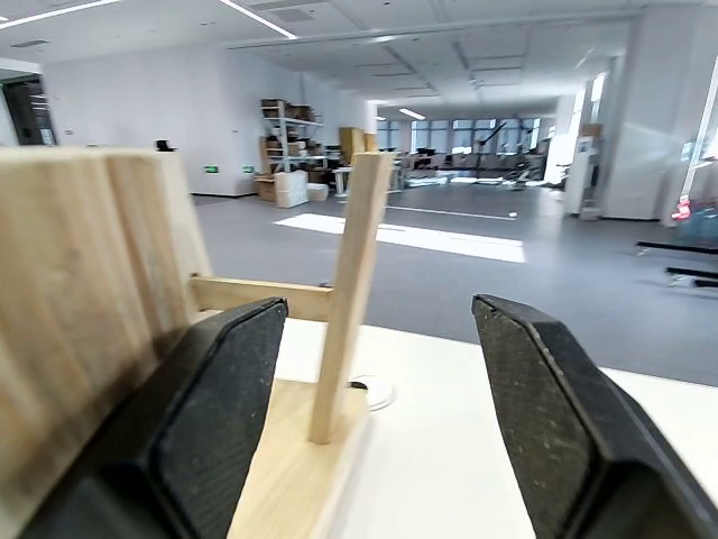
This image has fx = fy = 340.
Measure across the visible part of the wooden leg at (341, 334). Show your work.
Actual size ~ 22.4 cm
Endpoints: (321, 444), (375, 152)
Size in pixels = sqrt((375 - 321)**2 + (444 - 152)**2) = 297 px
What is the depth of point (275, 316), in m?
0.094
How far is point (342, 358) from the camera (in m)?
0.248
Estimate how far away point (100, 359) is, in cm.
6.2
